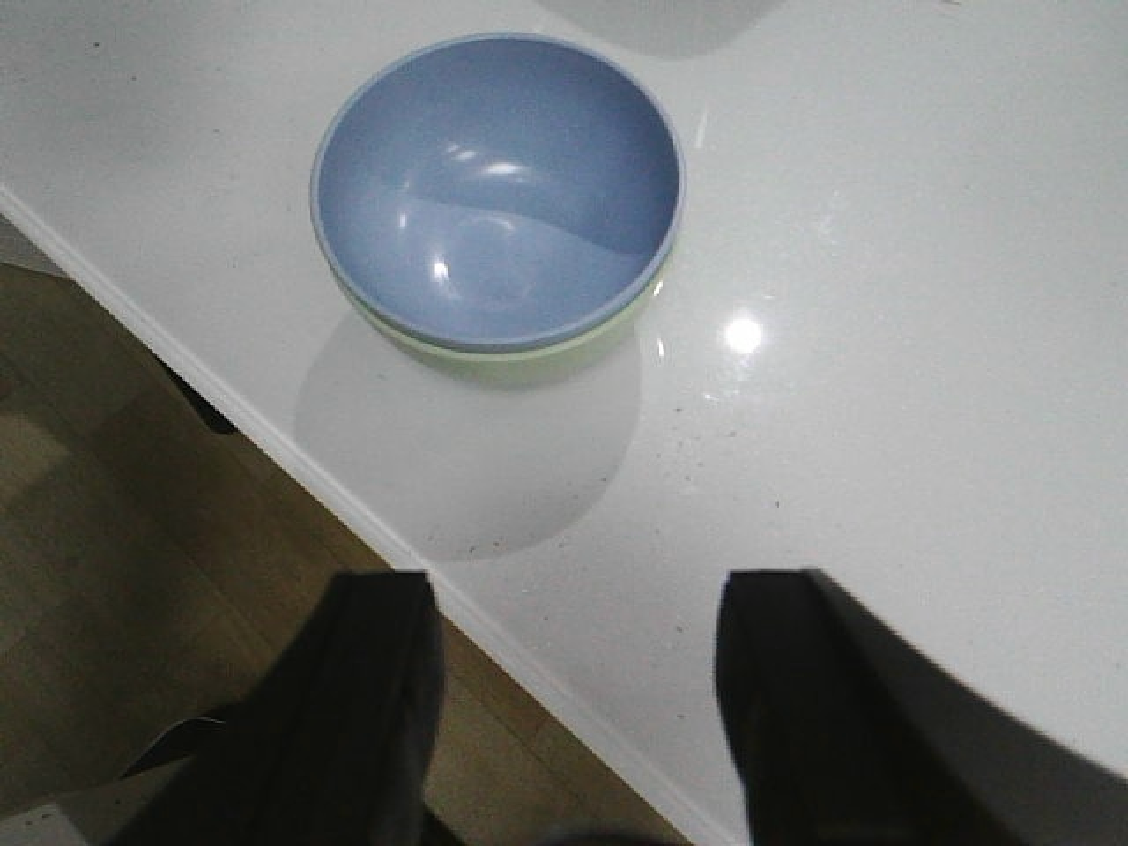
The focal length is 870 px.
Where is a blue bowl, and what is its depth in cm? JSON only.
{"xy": [499, 180], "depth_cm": 36.8}
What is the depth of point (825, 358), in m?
0.354
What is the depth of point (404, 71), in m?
0.330
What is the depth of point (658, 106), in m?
0.317
